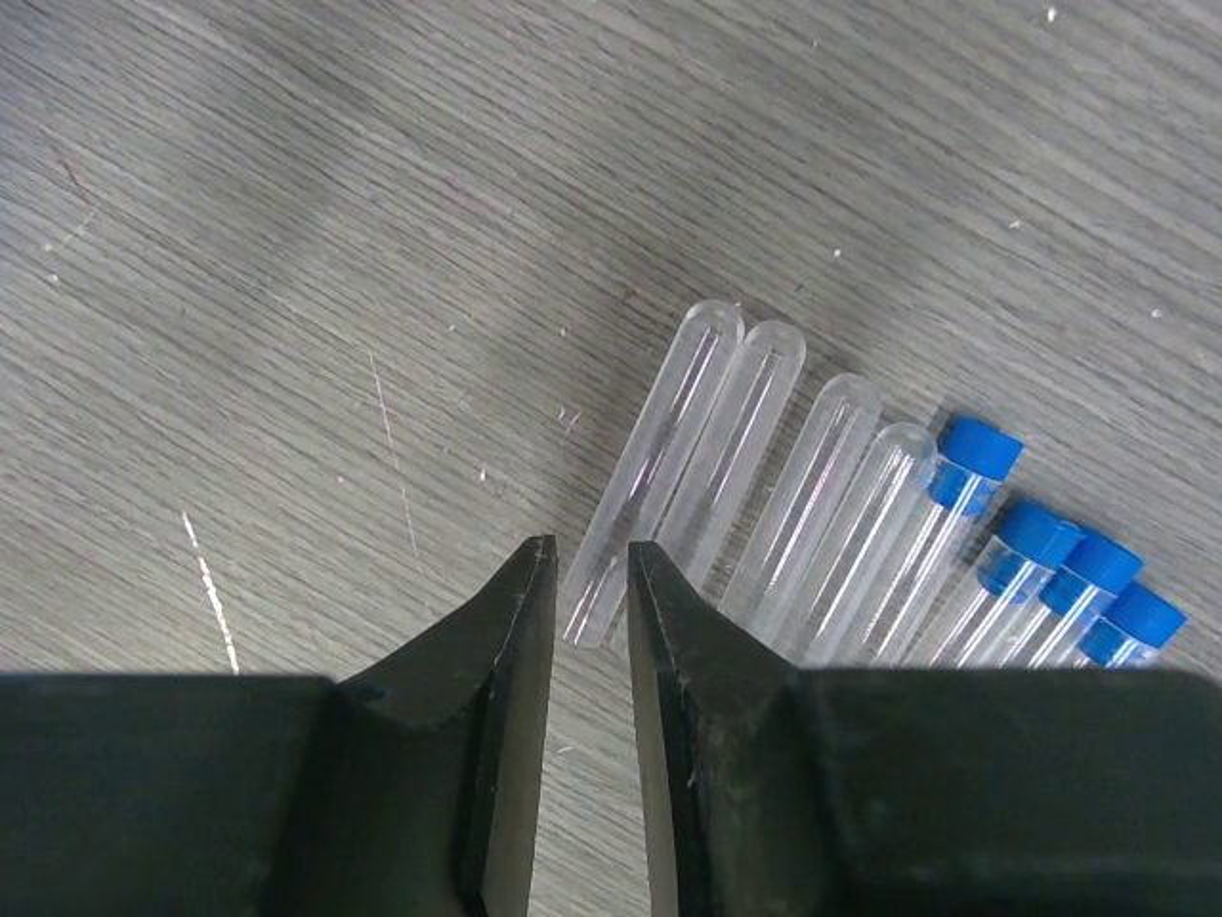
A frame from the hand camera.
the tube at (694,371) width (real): 1.3 cm
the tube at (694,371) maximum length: 8.1 cm
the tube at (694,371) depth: 15.4 cm
